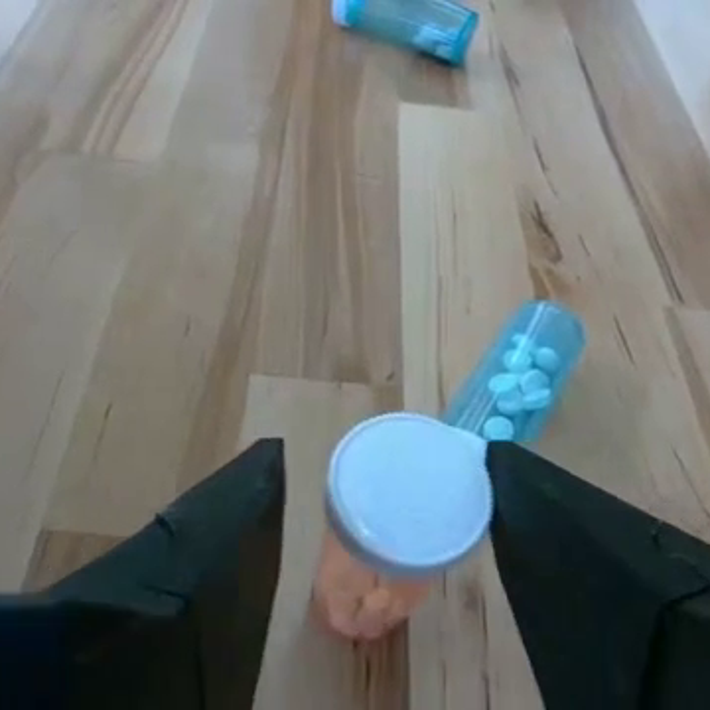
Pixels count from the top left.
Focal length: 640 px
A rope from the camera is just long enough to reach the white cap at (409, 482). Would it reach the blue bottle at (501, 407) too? No
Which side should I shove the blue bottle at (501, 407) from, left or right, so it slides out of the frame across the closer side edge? Left
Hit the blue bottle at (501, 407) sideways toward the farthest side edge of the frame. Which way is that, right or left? Left
